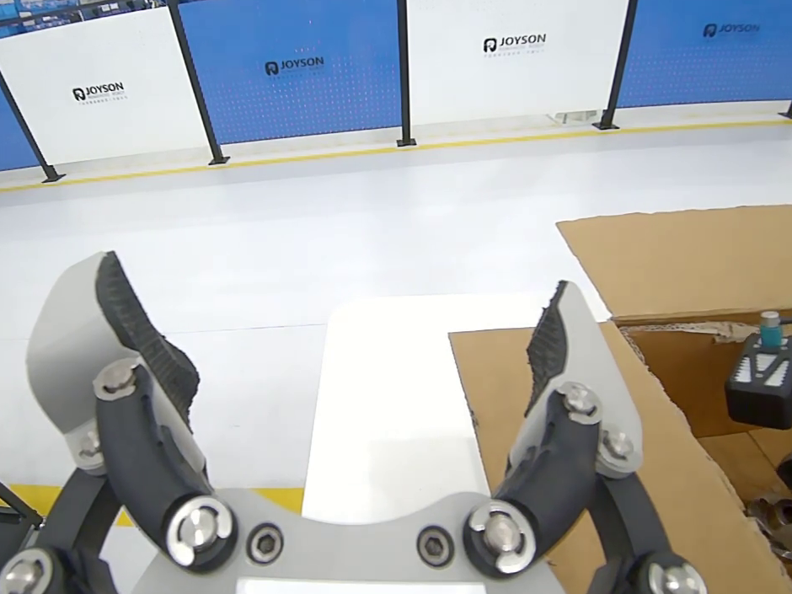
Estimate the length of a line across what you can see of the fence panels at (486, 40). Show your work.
Actual span ≈ 136.8 cm
Edge pixels: (409, 43), (621, 36)
Span in the image = √((621 - 409)² + (43 - 36)²) = 212 px
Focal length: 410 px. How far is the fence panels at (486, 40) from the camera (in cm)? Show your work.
Distance = focal length × actual span / span in the image = 410 × 136.8 / 212 = 264.6 cm
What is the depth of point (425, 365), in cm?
48.5
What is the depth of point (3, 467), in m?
1.17
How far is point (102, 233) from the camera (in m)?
2.32
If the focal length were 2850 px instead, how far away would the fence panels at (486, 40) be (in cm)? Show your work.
Distance = focal length × actual span / span in the image = 2850 × 136.8 / 212 = 1839.1 cm
